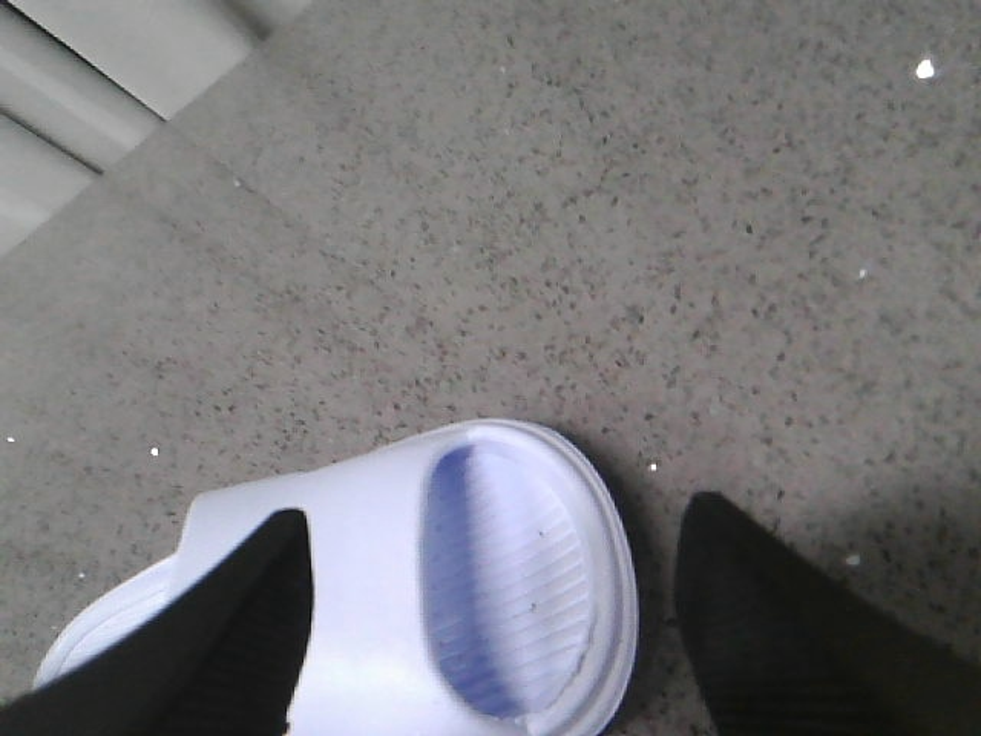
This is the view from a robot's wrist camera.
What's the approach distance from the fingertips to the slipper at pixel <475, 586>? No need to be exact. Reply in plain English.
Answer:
Along where the gripper points, the separation between its tips and the slipper at pixel <475, 586> is 0.07 metres.
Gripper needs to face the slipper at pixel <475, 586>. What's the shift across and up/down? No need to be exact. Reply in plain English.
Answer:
In the plane normal to the approach direction, the tool must move to align with the slipper at pixel <475, 586> by 0.01 metres left and 0.06 metres down.
